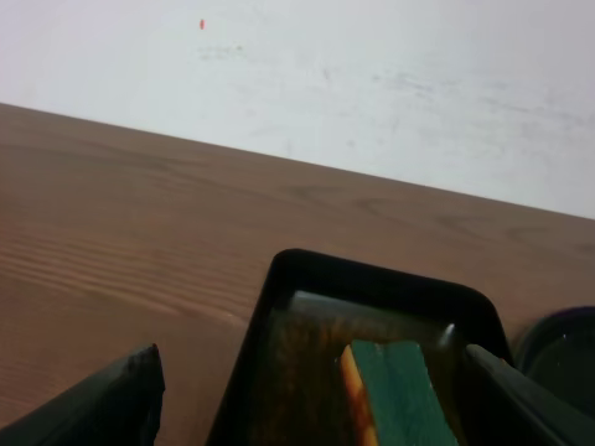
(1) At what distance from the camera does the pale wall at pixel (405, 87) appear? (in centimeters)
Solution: 52.6
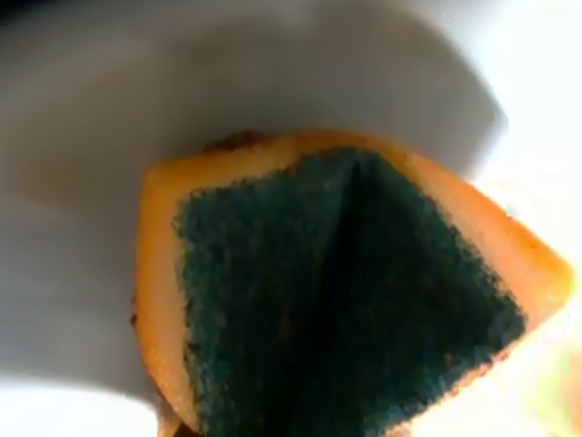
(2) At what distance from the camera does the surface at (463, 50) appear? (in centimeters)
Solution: 9.1
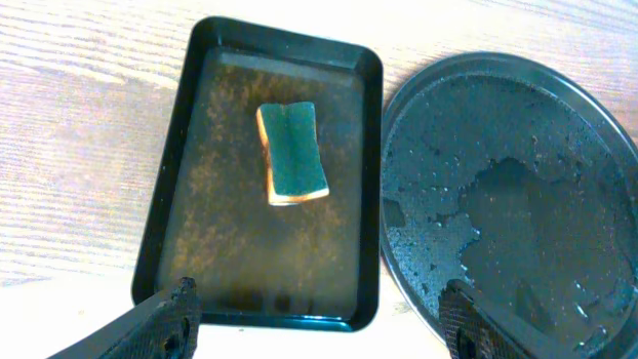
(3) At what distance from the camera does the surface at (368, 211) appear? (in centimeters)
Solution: 31.4
